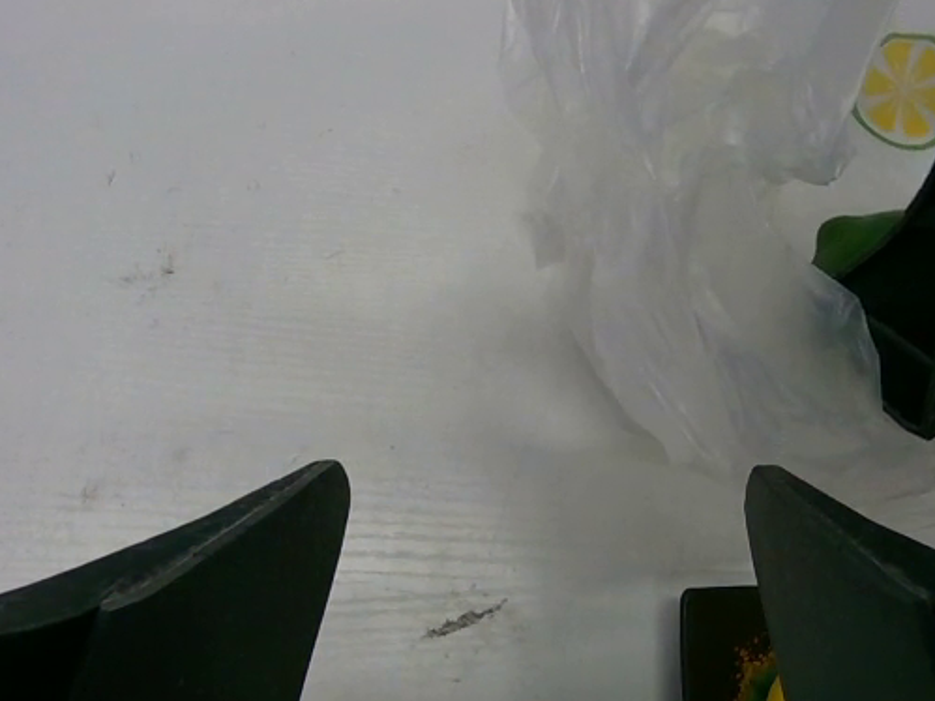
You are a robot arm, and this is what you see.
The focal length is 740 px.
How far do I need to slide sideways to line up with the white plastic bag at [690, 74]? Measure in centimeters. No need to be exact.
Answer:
Seen from the wrist camera, the white plastic bag at [690, 74] is offset from the fingertips by 6 cm right.
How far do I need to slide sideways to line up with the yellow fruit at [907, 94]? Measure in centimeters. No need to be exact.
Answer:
Seen from the wrist camera, the yellow fruit at [907, 94] is offset from the fingertips by 18 cm right.
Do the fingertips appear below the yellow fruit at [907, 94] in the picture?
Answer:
Yes.
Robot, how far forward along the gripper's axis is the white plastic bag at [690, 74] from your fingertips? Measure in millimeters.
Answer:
In the gripper's forward direction, the gap from the tips to the white plastic bag at [690, 74] measures 271 mm.
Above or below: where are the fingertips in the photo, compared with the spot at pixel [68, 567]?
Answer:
The fingertips appear above the spot at pixel [68, 567] in the photo.
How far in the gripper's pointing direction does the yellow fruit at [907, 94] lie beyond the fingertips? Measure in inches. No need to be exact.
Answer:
For the fingertips to be even with the yellow fruit at [907, 94], the arm must advance 11 in.
